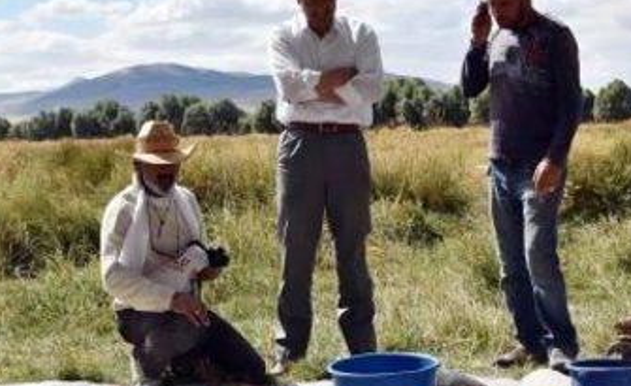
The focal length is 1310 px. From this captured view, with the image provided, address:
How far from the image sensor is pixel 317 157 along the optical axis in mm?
5675

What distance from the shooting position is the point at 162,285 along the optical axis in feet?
18.0

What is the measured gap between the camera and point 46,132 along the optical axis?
237 ft

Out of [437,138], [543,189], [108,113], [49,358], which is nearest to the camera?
[543,189]

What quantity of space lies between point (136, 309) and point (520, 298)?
168 cm

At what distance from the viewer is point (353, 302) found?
583cm

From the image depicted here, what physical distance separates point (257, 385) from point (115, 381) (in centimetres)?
81

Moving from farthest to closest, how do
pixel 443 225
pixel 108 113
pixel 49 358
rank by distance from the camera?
pixel 108 113 → pixel 443 225 → pixel 49 358

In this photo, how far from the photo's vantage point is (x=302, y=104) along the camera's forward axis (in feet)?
18.5

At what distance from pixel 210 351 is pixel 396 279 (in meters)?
3.28

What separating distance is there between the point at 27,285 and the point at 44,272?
26.5 inches

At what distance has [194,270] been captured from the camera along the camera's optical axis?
5625 mm

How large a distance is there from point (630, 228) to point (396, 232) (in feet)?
6.43

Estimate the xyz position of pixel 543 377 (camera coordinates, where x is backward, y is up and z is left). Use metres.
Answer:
(-5.43, -0.76, -0.93)

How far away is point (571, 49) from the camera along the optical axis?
545 cm

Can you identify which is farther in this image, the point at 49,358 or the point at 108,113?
the point at 108,113

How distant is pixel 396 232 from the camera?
423 inches

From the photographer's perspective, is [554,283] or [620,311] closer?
[554,283]

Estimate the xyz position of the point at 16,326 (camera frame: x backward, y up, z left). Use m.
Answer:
(-7.78, -0.80, 1.79)

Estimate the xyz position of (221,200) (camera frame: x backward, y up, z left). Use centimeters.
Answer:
(-1167, -7, 84)

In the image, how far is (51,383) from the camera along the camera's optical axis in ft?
18.9

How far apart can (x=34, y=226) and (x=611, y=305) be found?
4.69 m

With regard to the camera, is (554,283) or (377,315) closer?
(554,283)
